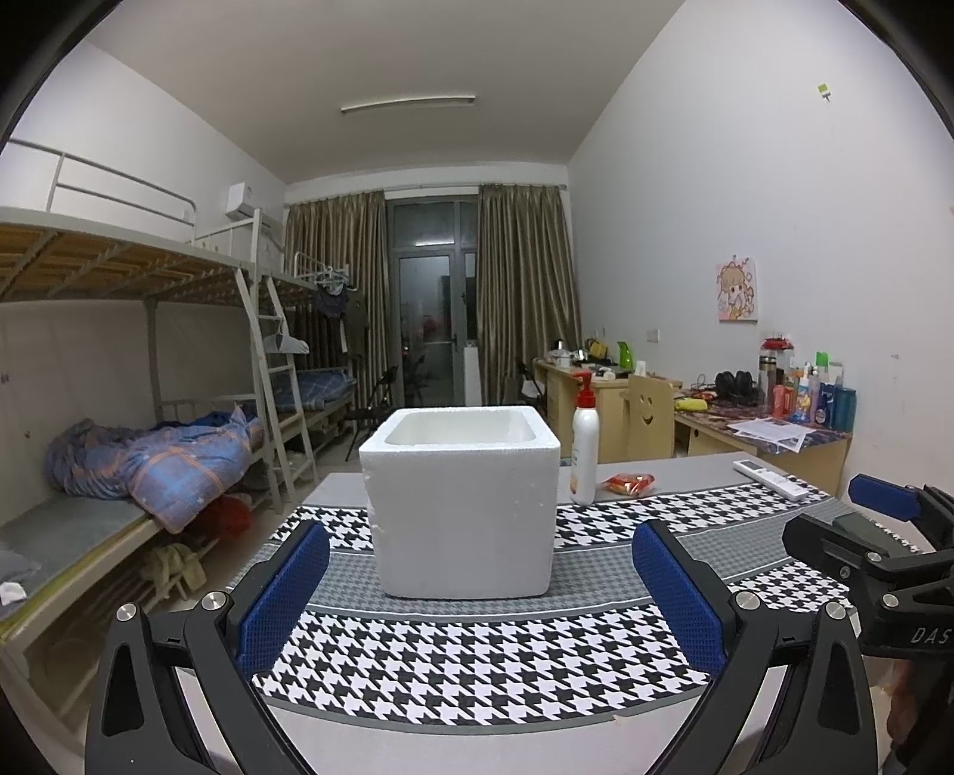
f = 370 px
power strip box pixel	not in view
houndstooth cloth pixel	(477, 656)
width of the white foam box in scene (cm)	17
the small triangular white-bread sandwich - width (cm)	no small triangular white-bread sandwich visible
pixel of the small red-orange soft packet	(628, 483)
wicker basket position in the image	wicker basket not found
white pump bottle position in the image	(583, 445)
